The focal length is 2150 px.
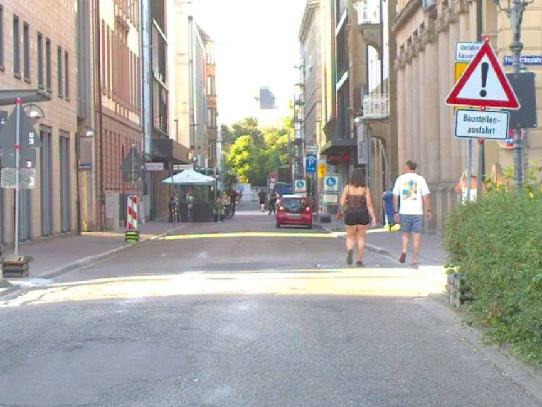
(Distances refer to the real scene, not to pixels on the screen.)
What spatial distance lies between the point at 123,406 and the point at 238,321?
896cm

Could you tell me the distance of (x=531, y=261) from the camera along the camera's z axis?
56.5 feet

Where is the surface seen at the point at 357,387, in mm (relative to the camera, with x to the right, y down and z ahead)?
(665, 1407, 16536)

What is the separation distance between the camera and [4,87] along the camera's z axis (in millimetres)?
49898

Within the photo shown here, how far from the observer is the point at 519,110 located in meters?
23.8

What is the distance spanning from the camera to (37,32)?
187 ft

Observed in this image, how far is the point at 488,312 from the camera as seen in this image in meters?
22.7

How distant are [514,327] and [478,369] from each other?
2290 mm

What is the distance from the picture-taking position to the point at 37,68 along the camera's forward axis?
57049mm

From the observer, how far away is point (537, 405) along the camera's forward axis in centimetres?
1533

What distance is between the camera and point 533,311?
17012mm

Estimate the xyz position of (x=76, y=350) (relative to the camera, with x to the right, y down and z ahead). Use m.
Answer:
(-1.88, 1.41, 20.75)

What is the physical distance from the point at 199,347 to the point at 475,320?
4.03 m

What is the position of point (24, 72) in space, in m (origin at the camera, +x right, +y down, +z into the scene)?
(-6.13, -3.23, 53.57)

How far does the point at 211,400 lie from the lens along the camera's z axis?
15.5m
